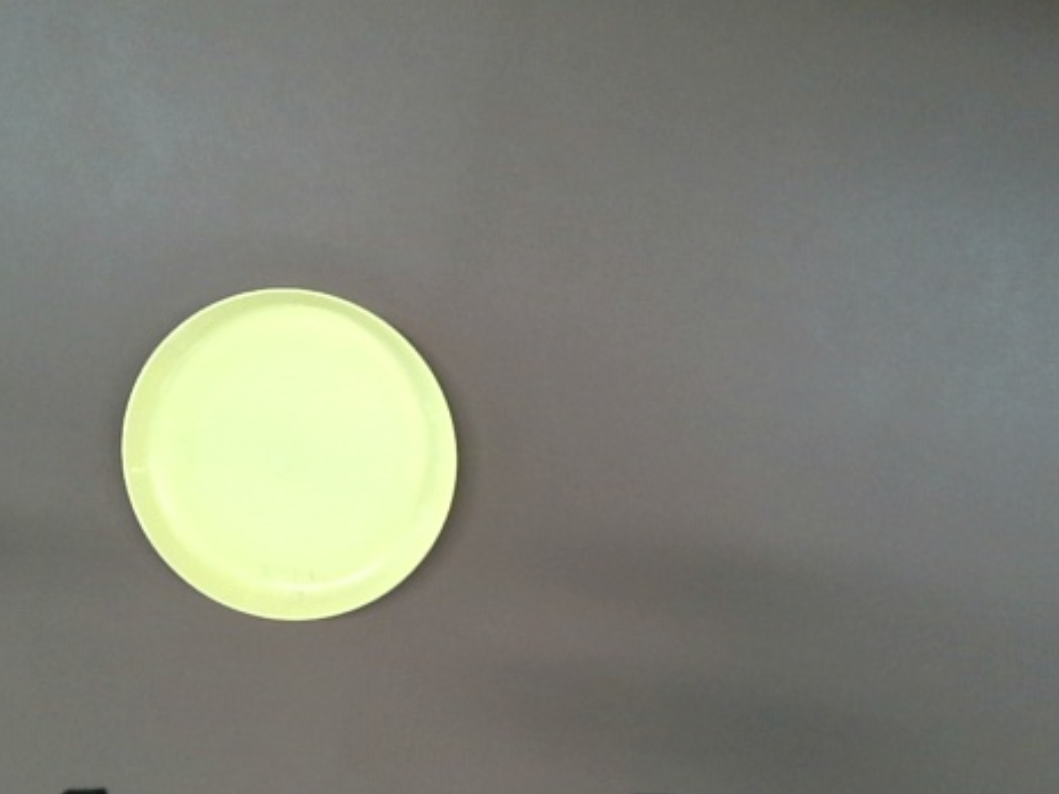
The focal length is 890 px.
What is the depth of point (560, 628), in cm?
52.2
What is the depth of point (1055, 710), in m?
0.528
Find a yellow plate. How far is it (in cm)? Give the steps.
Location: (288, 430)
Edges: (124, 455), (455, 455)
Size in pixels = 455 - 124 = 331 px
True size ≈ 18.6 cm
Distance from the camera = focal length × true size / size in pixels = 890 × 18.6 / 331 = 50.0 cm
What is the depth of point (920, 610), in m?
0.517
